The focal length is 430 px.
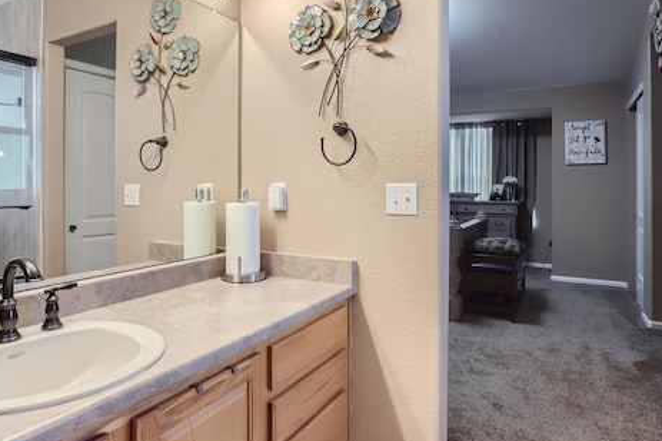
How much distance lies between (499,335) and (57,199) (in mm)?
3320

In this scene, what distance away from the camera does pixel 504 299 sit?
13.4 ft

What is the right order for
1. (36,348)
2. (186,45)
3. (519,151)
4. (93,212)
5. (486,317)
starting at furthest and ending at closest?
(519,151), (486,317), (186,45), (93,212), (36,348)

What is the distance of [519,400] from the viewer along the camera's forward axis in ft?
8.37

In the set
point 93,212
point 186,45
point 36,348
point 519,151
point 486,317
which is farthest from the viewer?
point 519,151

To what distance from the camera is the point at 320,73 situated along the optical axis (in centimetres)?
176

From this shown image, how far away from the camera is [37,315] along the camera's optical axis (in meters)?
1.19

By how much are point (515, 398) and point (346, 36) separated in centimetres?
219

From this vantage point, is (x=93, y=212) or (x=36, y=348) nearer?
(x=36, y=348)

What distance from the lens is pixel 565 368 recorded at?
2996 mm

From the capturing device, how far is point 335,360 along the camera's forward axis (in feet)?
5.41

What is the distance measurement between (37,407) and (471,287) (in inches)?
148

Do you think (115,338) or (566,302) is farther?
(566,302)

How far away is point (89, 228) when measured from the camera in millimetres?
1444

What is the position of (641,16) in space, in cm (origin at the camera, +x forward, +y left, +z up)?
(366, -263, 174)

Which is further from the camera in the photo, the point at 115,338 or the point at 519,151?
the point at 519,151

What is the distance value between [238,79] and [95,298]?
114 cm

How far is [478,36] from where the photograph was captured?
13.0ft

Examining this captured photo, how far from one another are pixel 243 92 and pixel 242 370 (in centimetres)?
129

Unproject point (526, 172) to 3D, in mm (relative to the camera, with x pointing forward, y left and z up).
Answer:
(6767, -3024, 761)

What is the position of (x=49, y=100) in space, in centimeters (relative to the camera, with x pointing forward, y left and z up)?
(129, 89, 38)

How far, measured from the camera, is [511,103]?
19.8 ft

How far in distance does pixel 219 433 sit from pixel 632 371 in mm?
2960
